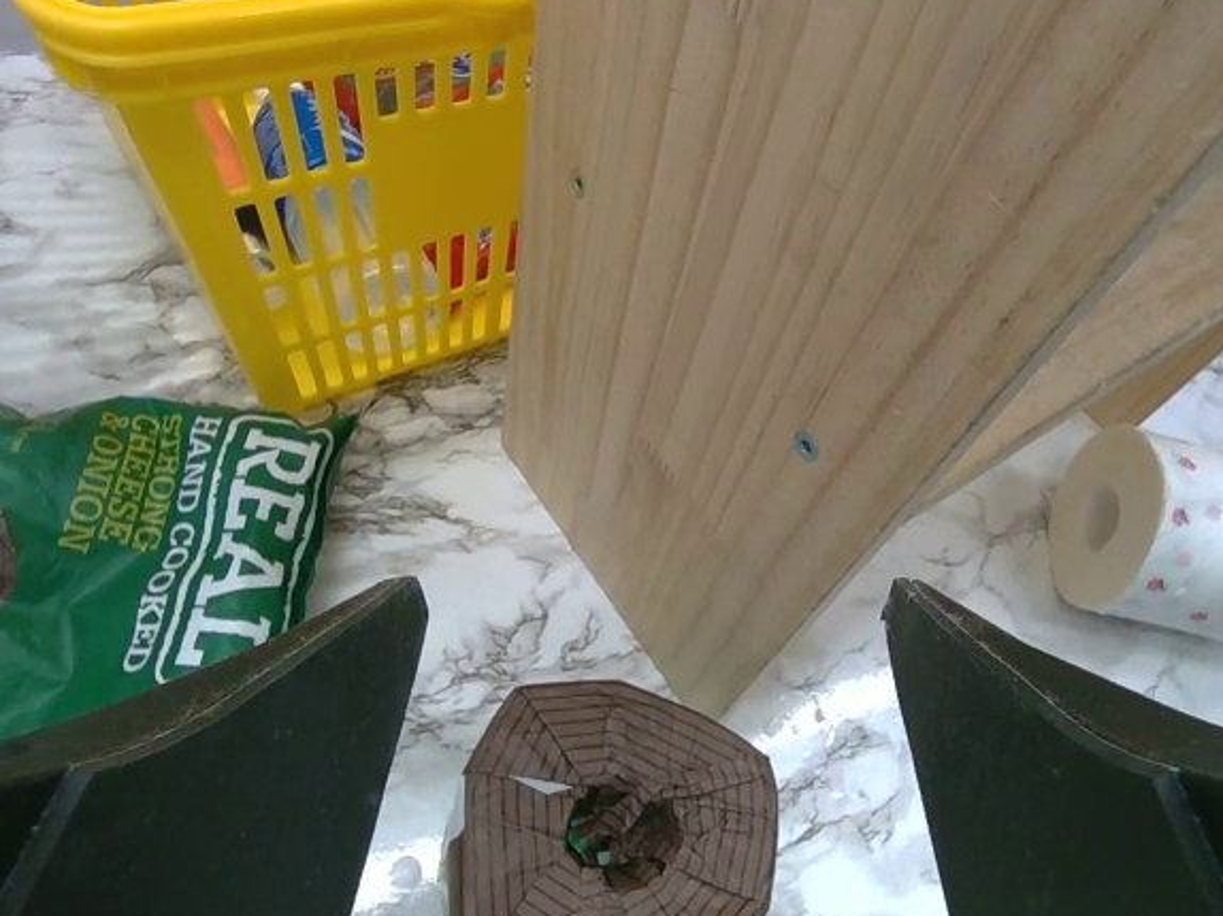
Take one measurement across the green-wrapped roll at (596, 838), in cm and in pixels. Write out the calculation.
True span ≈ 11.0 cm
Endpoints: (448, 838), (776, 838)
Apparent span = 776 - 448 = 328 px
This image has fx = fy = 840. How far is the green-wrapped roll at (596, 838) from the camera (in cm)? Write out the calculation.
Depth = focal length · true span / apparent span = 840 · 11.0 / 328 = 28.2 cm
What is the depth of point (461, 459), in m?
0.466
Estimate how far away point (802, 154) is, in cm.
20.7
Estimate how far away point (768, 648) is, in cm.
32.7
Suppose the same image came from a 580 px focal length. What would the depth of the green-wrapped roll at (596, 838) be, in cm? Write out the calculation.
Depth = focal length · true span / apparent span = 580 · 11.0 / 328 = 19.5 cm
